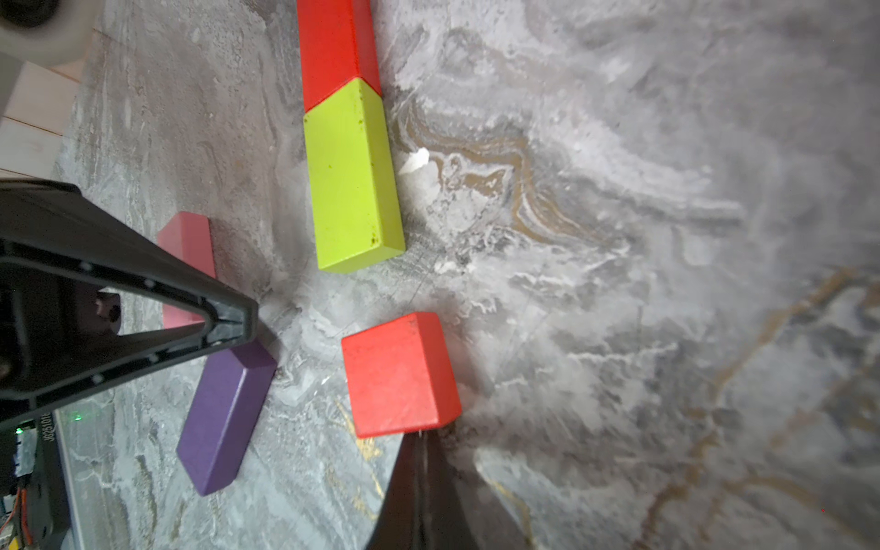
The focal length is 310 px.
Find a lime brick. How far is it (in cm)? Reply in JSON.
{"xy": [354, 180], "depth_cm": 10.5}
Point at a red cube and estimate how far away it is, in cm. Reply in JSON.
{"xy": [399, 376], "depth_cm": 8.7}
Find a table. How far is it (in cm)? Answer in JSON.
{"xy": [619, 238], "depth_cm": 7.9}
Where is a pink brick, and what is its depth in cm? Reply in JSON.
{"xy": [186, 247], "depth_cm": 16.2}
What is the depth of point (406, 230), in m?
0.111
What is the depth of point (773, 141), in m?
0.066
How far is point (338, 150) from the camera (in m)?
0.111
